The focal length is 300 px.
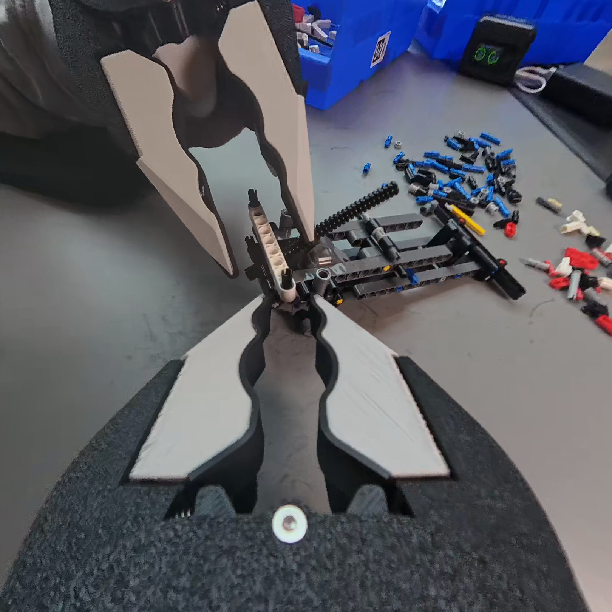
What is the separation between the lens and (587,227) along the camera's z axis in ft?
0.961

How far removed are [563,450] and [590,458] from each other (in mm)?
15

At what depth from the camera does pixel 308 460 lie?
15.6 cm

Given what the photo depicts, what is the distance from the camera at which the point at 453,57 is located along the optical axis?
1.671 feet

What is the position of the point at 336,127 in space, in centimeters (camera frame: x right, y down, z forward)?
(3.2, -19.7, 36.2)

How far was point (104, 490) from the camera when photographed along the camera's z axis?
5.5cm

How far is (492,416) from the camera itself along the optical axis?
0.183 metres

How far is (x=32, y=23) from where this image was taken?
19.2cm

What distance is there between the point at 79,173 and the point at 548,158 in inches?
18.47

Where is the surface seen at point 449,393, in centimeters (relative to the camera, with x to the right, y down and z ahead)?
(8.8, 5.5, 18.8)

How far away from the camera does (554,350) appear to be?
21.6cm

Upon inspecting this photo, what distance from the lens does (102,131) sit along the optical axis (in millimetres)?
269

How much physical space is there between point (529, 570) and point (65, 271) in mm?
269

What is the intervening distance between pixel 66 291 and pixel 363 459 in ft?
0.738

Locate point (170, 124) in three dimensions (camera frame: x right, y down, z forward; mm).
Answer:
(-60, -78, 137)

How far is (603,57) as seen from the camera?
2851mm

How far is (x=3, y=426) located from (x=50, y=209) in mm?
175

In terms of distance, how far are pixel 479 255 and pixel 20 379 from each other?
30.9 centimetres
